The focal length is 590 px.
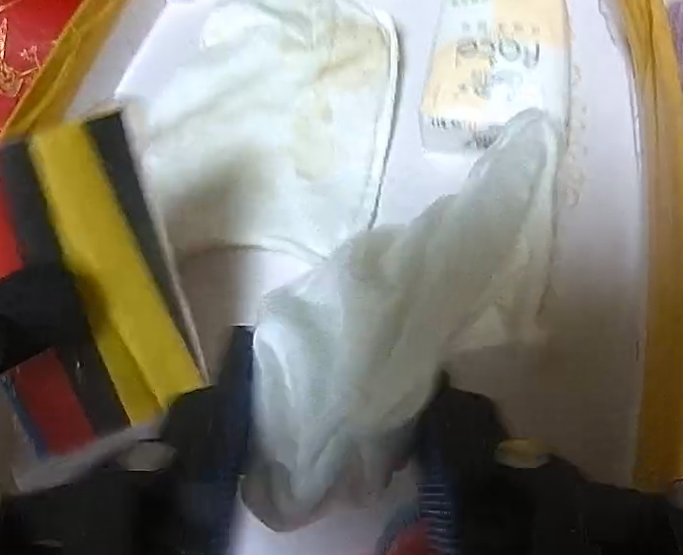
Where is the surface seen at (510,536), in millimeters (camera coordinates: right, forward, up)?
(23, 72, -36)

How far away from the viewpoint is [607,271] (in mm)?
156

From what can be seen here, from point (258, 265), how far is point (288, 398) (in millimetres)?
94

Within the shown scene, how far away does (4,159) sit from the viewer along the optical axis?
0.371 feet

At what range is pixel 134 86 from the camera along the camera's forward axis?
0.790ft

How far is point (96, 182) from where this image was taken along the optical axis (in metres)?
0.12

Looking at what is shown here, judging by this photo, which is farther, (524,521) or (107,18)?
(107,18)

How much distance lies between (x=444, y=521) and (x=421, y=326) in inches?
1.47

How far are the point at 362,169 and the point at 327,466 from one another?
0.11 meters

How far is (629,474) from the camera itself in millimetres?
132

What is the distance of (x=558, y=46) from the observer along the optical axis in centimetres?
16.9

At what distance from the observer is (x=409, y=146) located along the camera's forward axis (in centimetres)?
18.8

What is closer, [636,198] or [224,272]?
[636,198]

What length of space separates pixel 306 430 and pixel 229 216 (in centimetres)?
11.1

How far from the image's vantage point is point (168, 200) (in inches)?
7.78

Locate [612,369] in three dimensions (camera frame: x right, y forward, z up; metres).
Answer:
(0.072, 0.145, -0.026)

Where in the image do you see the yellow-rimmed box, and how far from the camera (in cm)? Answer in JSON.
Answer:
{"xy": [660, 70], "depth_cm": 13.7}

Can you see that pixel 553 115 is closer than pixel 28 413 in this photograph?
No
